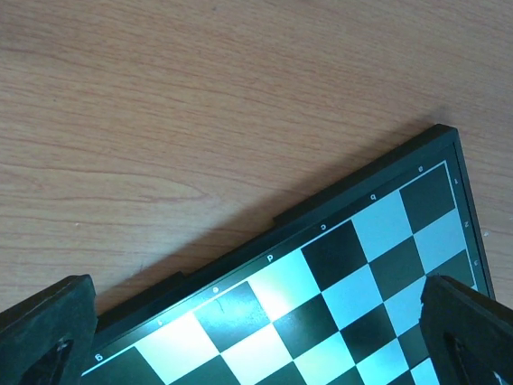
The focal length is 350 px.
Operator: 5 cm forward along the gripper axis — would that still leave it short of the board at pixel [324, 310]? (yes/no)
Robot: yes
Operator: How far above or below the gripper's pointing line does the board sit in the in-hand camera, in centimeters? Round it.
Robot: down by 8
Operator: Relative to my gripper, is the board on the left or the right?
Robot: right
